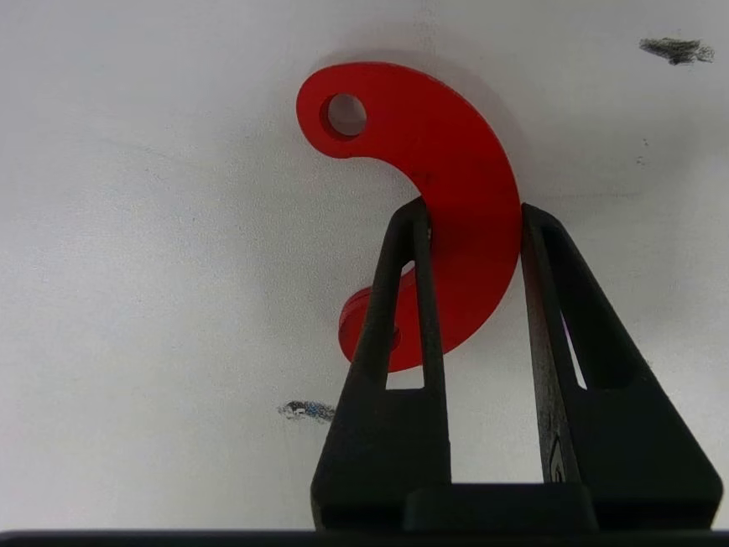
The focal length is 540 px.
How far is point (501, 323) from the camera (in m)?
0.136
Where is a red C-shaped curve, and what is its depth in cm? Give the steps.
Location: (440, 169)
Endpoints: (353, 63), (503, 295)
Size in pixels = √((503 - 353)² + (295 - 63)²) = 276 px
Physical size ≈ 5.8 cm
Depth = focal length · physical size / size in pixels = 540 · 5.8 / 276 = 11.3 cm
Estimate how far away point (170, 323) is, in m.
0.138
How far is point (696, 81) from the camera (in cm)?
12.0
